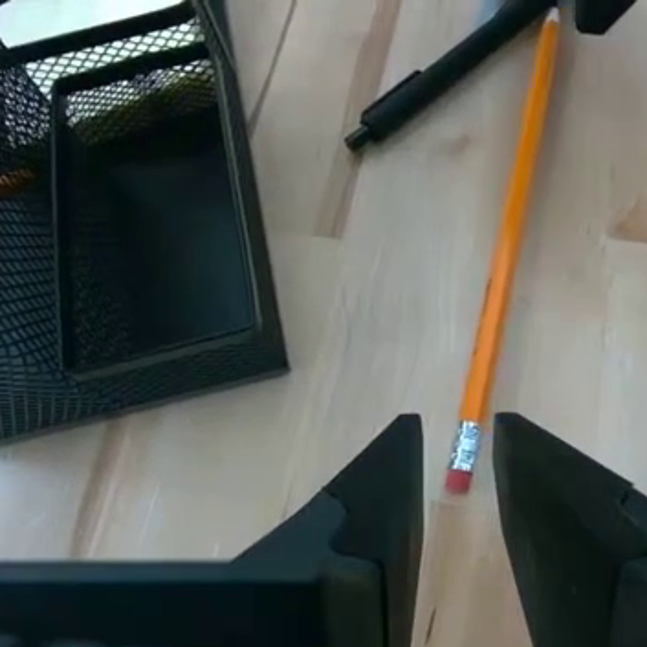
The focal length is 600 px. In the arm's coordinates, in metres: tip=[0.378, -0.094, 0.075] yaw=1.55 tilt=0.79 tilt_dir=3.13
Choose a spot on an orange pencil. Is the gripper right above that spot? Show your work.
Orange pencil: pixel (506, 275)
Where the gripper would land: (444, 502)
Error right in the image ≈ 0.022 m
Error up in the image ≈ 0.069 m
Image right, in the arm's axes = (cos(yaw), sin(yaw)) = (cos(1.55), sin(1.55)) = (0.021, 1.000)
Image up, in the arm's axes = (-sin(yaw), cos(yaw)) = (-1.000, 0.021)
Move = error right × image right + error up × image up = 0.022 × (0.021, 1.000) + 0.069 × (-1.000, 0.021) = (-0.069, 0.023) m
Target = tip + move = (0.378, -0.094) + (-0.069, 0.023) = (0.309, -0.071) m
Length of the move = √((-0.069)² + 0.023²) = 0.073 m
Lined up (within 0.02 m)? 0.073 ≥ 0.02, so no
